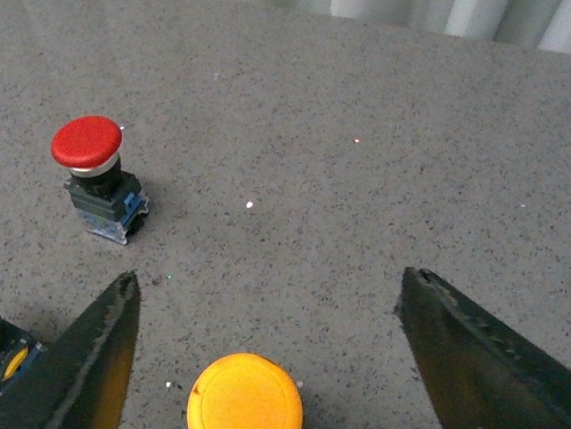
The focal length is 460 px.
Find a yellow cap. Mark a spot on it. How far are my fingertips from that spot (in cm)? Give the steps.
Where the fingertips would meet: pixel (253, 285), depth ≈ 10.0 cm
Yellow cap: pixel (246, 406), depth ≈ 14.9 cm
Ahead = object depth - fingertip depth = 14.9 - 10.0 = 4.9 cm
Right of the fingertips ≈ 0.2 cm
Down from the fingertips ≈ 5.0 cm
Distance = sqrt(ahead^2 + right^2 + down^2) = sqrt(4.9^2 + 0.2^2 + 5.0^2) = 7.0 cm
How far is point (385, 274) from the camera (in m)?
0.264
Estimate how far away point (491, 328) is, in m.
0.077
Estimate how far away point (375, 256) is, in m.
0.273
